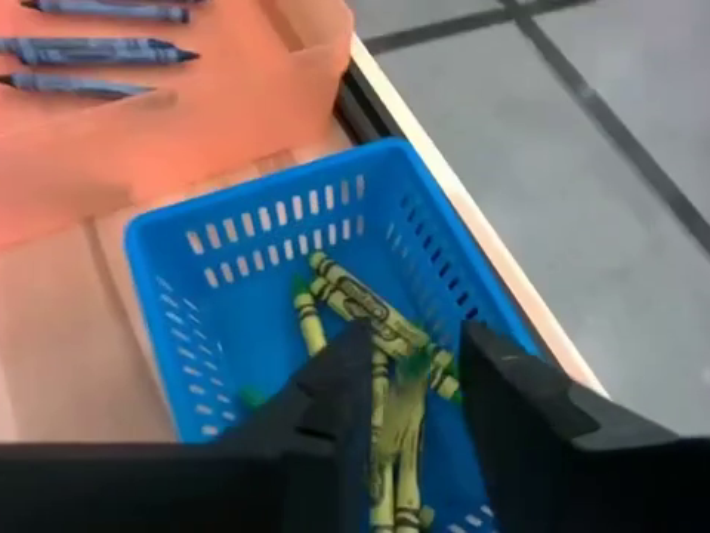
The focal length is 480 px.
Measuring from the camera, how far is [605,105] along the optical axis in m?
1.444

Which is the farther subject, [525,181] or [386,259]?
[525,181]

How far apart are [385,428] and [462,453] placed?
0.113 ft

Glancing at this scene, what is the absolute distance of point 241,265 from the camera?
0.693ft

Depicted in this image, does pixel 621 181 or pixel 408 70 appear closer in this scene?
pixel 621 181

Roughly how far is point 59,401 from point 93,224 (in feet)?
0.270

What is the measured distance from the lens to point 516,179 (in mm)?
1293

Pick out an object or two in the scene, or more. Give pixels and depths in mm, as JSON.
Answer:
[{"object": "green-yellow wax crayon", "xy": [391, 415], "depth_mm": 189}, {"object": "blue slotted plastic bin", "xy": [191, 282], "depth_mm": 202}]

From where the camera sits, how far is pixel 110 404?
0.199 meters

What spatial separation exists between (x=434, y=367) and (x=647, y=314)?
1168 millimetres

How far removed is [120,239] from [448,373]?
0.162 meters

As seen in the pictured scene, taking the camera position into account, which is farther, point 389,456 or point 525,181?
point 525,181

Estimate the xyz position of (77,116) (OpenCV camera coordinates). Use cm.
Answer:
(-10.1, -5.5, 18.0)

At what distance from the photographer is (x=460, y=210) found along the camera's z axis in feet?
0.763

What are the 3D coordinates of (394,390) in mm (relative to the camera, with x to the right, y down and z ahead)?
(16, 50, 195)

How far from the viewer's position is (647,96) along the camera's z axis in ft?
4.834

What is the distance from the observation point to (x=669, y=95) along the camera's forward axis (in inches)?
58.41

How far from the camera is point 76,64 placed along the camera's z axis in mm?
271
